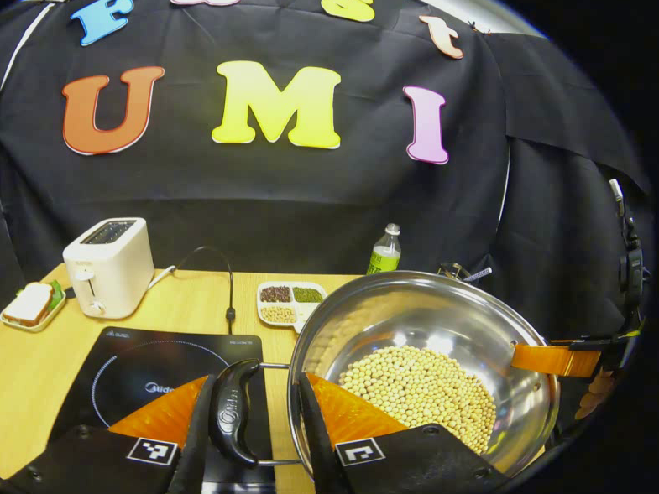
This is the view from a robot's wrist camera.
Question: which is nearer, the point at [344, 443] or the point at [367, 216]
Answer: point at [344, 443]

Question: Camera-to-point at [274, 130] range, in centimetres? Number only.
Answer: 64.6

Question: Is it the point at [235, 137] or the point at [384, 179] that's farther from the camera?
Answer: point at [384, 179]

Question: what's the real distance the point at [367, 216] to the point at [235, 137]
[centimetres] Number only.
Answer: 44.5

